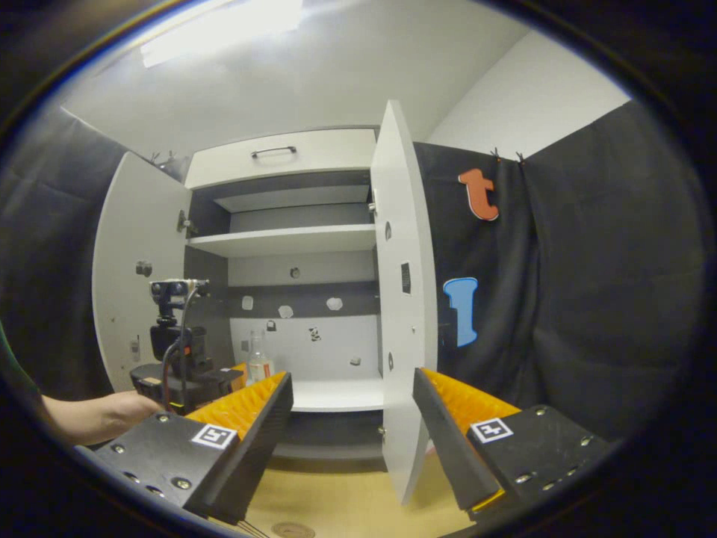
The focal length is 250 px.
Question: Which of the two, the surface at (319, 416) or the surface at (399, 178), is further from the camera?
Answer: the surface at (319, 416)

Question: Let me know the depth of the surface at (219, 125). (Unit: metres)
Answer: around 1.569 metres

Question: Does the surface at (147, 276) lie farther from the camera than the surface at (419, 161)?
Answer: no

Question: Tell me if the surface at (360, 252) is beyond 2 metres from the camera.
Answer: no

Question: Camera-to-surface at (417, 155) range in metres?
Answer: around 0.921 metres

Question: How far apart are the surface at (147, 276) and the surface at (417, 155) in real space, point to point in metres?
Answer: around 1.063 metres

